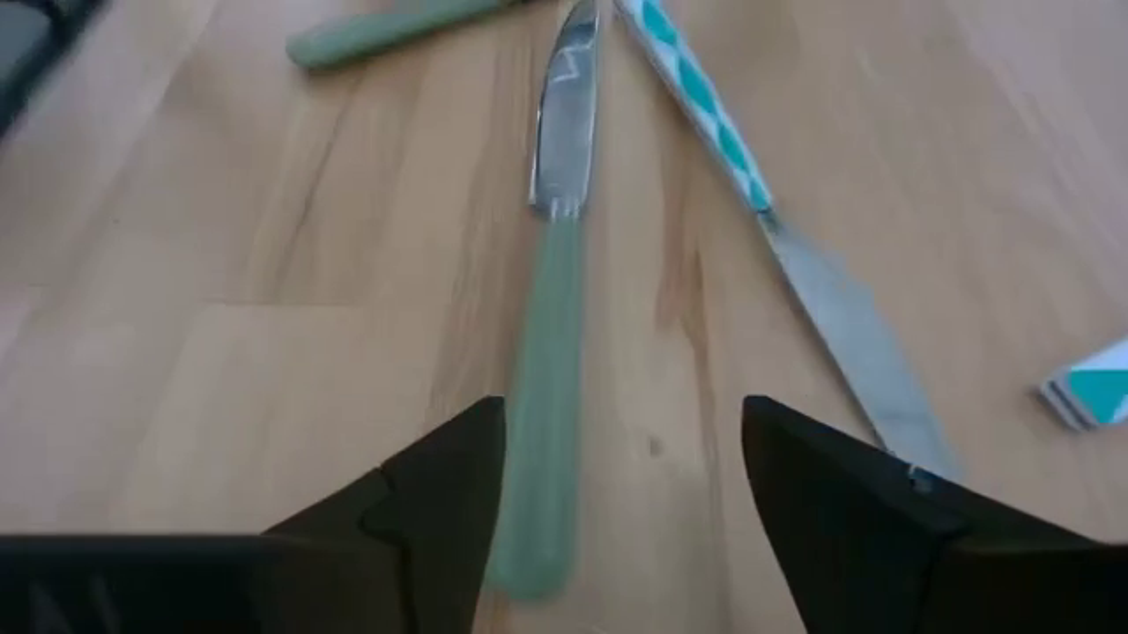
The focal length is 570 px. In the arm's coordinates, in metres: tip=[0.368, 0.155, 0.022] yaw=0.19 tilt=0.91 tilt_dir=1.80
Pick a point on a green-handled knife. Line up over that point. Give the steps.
Green-handled knife: at (534, 536)
Going straight down, the gripper lands at: (617, 464)
Offset right in the image ~ -0.018 m
Offset up in the image ~ -0.018 m
Image right, in the arm's axes = (cos(yaw), sin(yaw)) = (cos(0.19), sin(0.19)) = (0.982, 0.189)
Image up, in the arm's axes = (-sin(yaw), cos(yaw)) = (-0.189, 0.982)
Move = offset right * image right + offset up * image up = -0.018 * (0.982, 0.189) + (-0.018) * (-0.189, 0.982) = (-0.014, -0.021) m
Target = tip + move = (0.368, 0.155) + (-0.014, -0.021) = (0.354, 0.134) m
Distance to move = sqrt((-0.014)**2 + (-0.021)**2) = 0.025 m
Already lined up (within 0.02 m)? 0.025 >= 0.02, so no
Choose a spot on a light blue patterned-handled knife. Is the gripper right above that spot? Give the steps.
Light blue patterned-handled knife: at (836, 300)
Going straight down, the gripper lands at: (617, 464)
Offset right in the image ~ 0.061 m
Offset up in the image ~ 0.044 m
Image right, in the arm's axes = (cos(yaw), sin(yaw)) = (cos(0.19), sin(0.19)) = (0.982, 0.189)
Image up, in the arm's axes = (-sin(yaw), cos(yaw)) = (-0.189, 0.982)
Move = offset right * image right + offset up * image up = 0.061 * (0.982, 0.189) + 0.044 * (-0.189, 0.982) = (0.052, 0.055) m
Target = tip + move = (0.368, 0.155) + (0.052, 0.055) = (0.420, 0.210) m
Distance to move = sqrt(0.052**2 + 0.055**2) = 0.076 m
Lined up (within 0.02 m)? 0.076 >= 0.02, so no
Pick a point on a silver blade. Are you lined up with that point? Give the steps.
Silver blade: at (566, 115)
Going straight down, the gripper lands at: (617, 464)
Offset right in the image ~ -0.012 m
Offset up in the image ~ 0.116 m
Image right, in the arm's axes = (cos(yaw), sin(yaw)) = (cos(0.19), sin(0.19)) = (0.982, 0.189)
Image up, in the arm's axes = (-sin(yaw), cos(yaw)) = (-0.189, 0.982)
Move = offset right * image right + offset up * image up = -0.012 * (0.982, 0.189) + 0.116 * (-0.189, 0.982) = (-0.034, 0.112) m
Target = tip + move = (0.368, 0.155) + (-0.034, 0.112) = (0.334, 0.267) m
Distance to move = sqrt((-0.034)**2 + 0.112**2) = 0.117 m
Lined up (within 0.02 m)? 0.117 >= 0.02, so no
